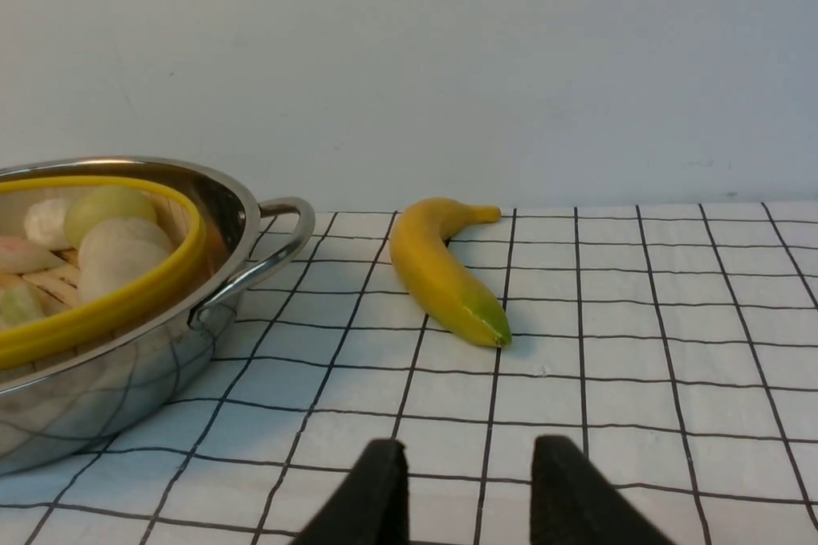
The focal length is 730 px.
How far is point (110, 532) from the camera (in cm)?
30.5
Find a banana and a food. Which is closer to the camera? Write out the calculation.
Banana: at (442, 286), depth ~ 41.0 cm
Food: at (46, 213), depth ~ 45.5 cm
Depths: 41.0 < 45.5
Closer: banana
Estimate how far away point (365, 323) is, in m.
0.433
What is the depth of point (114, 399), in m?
0.326
